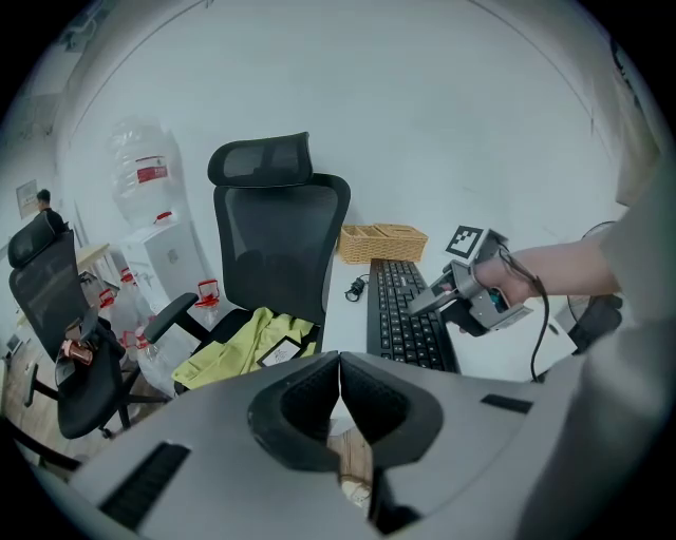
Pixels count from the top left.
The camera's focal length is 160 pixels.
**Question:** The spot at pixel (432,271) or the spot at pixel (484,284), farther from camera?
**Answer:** the spot at pixel (432,271)

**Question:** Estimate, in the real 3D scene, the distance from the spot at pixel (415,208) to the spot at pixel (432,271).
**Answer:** 282 millimeters

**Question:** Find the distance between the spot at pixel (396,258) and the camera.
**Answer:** 542 millimeters

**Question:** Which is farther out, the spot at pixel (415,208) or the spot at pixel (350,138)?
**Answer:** the spot at pixel (415,208)

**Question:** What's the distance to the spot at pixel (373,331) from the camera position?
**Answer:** 267 millimeters

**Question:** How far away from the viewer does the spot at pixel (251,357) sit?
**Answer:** 541 millimeters

